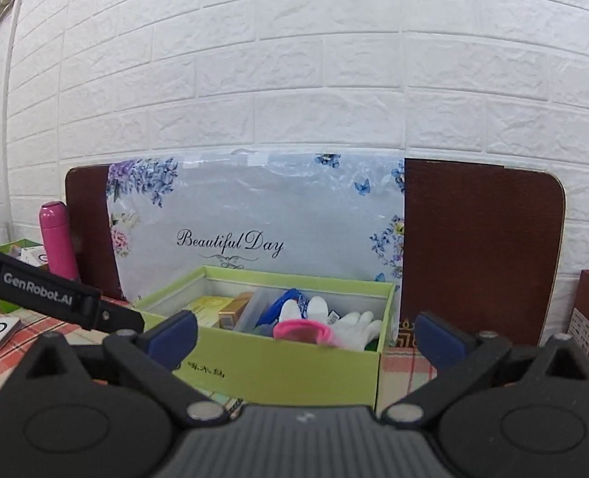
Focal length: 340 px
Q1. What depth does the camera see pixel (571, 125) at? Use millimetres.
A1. Roughly 312 millimetres.

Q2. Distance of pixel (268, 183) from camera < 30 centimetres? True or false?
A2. False.

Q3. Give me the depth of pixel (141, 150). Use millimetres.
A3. Roughly 523 millimetres.

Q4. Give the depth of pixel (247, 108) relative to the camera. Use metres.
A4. Roughly 0.448 metres.

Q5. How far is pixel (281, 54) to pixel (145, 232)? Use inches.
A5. Roughly 13.6 inches.

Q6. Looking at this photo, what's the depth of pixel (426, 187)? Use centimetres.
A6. Roughly 37.7 centimetres.

